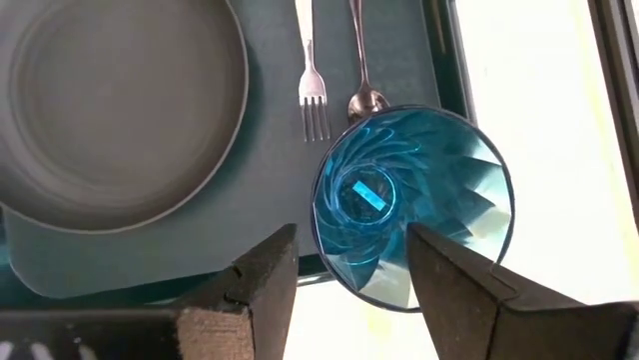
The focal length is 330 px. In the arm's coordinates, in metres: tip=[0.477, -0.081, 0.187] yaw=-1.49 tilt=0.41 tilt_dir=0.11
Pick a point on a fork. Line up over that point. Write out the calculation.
Fork: at (312, 85)
Spot straight below the gripper: (338, 210)
Offset right in the image: about -0.025 m
Offset up in the image: about 0.115 m
Image right, in the arm's axes = (cos(yaw), sin(yaw)) = (cos(-1.49), sin(-1.49)) = (0.081, -0.997)
Image up, in the arm's axes = (-sin(yaw), cos(yaw)) = (0.997, 0.081)
Move = offset right * image right + offset up * image up = -0.025 * (0.081, -0.997) + 0.115 * (0.997, 0.081) = (0.113, 0.034) m
Goal = tip + move = (0.477, -0.081) + (0.113, 0.034) = (0.590, -0.047) m
Length of the move = sqrt(0.113^2 + 0.034^2) = 0.118 m
Already lined up (within 0.02 m)? 0.118 >= 0.02, so no
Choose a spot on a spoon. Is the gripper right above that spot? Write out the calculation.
Spoon: at (363, 69)
Spot straight below the gripper: (338, 210)
Offset right in the image: about 0.023 m
Offset up in the image: about 0.131 m
Image right, in the arm's axes = (cos(yaw), sin(yaw)) = (cos(-1.49), sin(-1.49)) = (0.081, -0.997)
Image up, in the arm's axes = (-sin(yaw), cos(yaw)) = (0.997, 0.081)
Move = offset right * image right + offset up * image up = 0.023 * (0.081, -0.997) + 0.131 * (0.997, 0.081) = (0.132, -0.012) m
Goal = tip + move = (0.477, -0.081) + (0.132, -0.012) = (0.609, -0.093) m
Length of the move = sqrt(0.132^2 + (-0.012)^2) = 0.133 m
Lined up (within 0.02 m)? 0.133 >= 0.02, so no
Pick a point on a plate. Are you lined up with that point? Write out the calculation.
Plate: at (114, 100)
Spot straight below the gripper: (338, 210)
Offset right in the image: about -0.209 m
Offset up in the image: about 0.101 m
Image right, in the arm's axes = (cos(yaw), sin(yaw)) = (cos(-1.49), sin(-1.49)) = (0.081, -0.997)
Image up, in the arm's axes = (-sin(yaw), cos(yaw)) = (0.997, 0.081)
Move = offset right * image right + offset up * image up = -0.209 * (0.081, -0.997) + 0.101 * (0.997, 0.081) = (0.084, 0.217) m
Goal = tip + move = (0.477, -0.081) + (0.084, 0.217) = (0.561, 0.136) m
Length of the move = sqrt(0.084^2 + 0.217^2) = 0.233 m
Lined up (within 0.02 m)? 0.233 >= 0.02, so no
